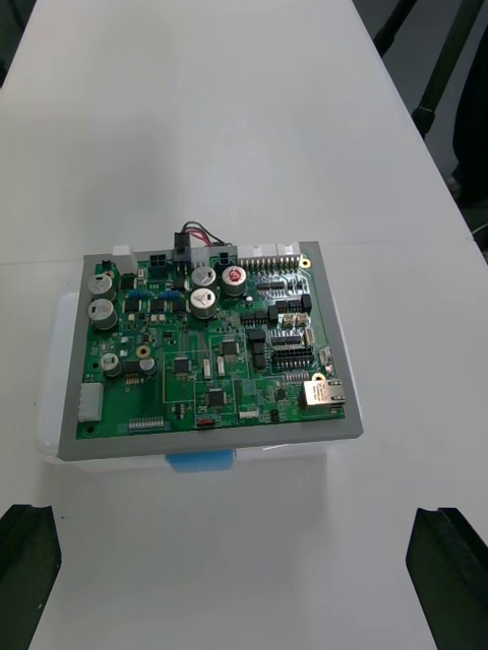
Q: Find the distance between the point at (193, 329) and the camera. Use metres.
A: About 0.288 m.
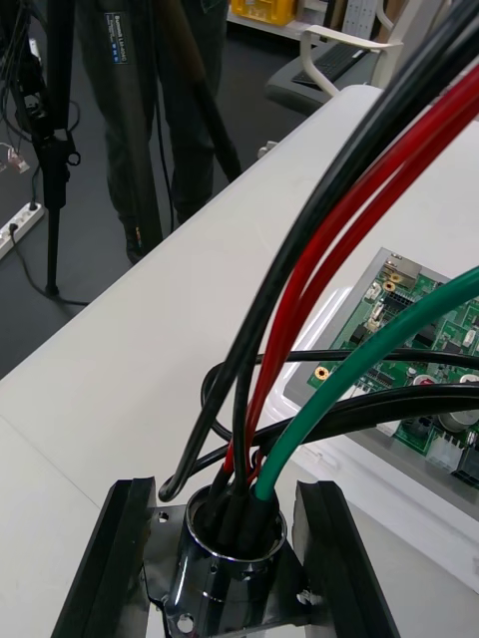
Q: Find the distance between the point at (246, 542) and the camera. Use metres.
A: About 0.089 m.
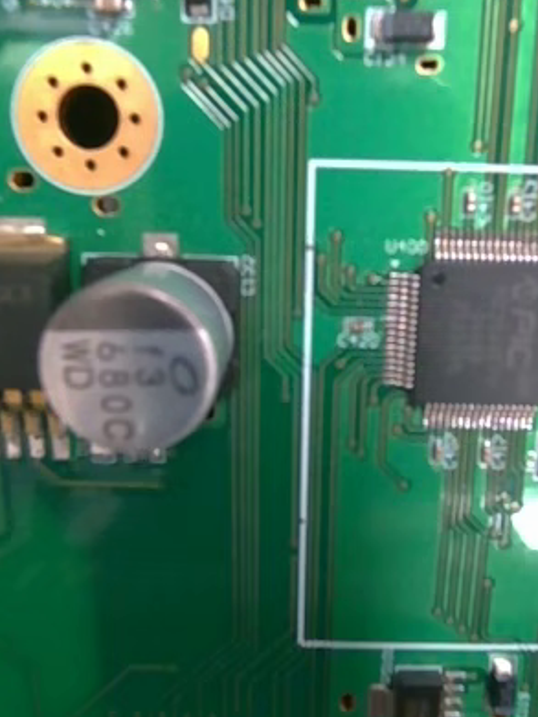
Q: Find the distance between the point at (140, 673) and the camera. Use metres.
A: About 0.057 m.
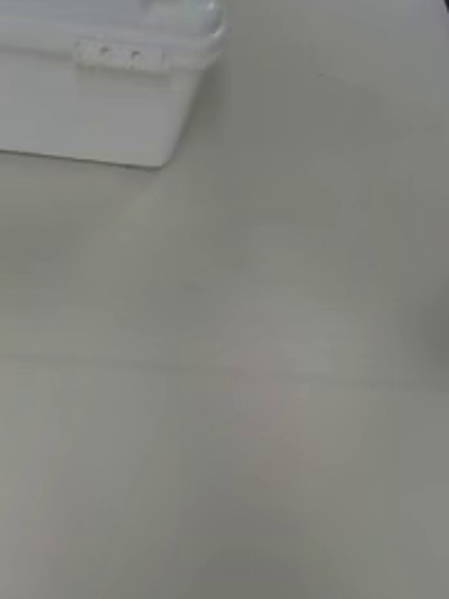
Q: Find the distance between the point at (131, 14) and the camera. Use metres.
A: About 0.435 m.
